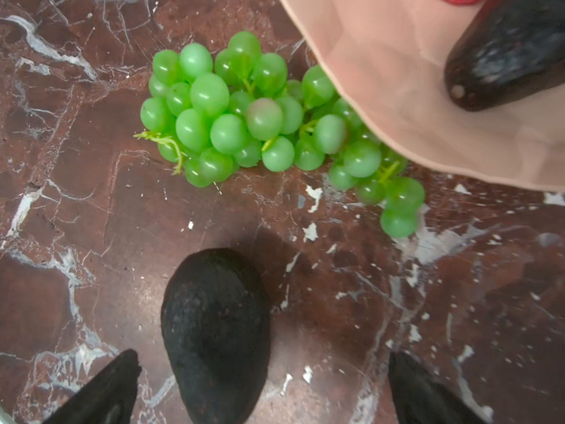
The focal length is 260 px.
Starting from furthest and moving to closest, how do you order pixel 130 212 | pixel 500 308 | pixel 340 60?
pixel 130 212
pixel 500 308
pixel 340 60

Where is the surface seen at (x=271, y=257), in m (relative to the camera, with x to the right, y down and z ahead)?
(-0.008, 0.028, 0.176)

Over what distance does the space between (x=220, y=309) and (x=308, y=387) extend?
86mm

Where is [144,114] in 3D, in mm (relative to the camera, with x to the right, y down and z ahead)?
(-81, -53, 147)

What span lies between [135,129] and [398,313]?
0.717 ft

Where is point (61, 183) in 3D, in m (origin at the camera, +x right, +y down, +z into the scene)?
(-0.174, -0.021, 0.193)

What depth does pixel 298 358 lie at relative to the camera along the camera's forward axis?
6.58 inches

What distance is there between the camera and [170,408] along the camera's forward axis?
0.167 m

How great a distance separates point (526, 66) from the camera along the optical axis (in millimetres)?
135

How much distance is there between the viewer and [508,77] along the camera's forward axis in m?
0.138

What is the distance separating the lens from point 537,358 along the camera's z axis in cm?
16.0

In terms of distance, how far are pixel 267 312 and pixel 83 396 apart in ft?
0.278

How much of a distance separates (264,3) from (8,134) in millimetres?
232

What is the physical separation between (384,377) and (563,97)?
0.178m

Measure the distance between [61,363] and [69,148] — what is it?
15.0 centimetres

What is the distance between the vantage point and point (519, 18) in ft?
0.440

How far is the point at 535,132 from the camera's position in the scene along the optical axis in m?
0.152

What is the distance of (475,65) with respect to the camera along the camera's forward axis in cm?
14.2

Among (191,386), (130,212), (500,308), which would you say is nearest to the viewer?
(191,386)

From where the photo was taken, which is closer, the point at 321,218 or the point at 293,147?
the point at 293,147

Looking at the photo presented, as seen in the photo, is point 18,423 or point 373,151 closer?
point 373,151

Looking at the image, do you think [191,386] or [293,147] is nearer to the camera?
[191,386]

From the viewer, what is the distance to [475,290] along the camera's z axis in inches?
6.55
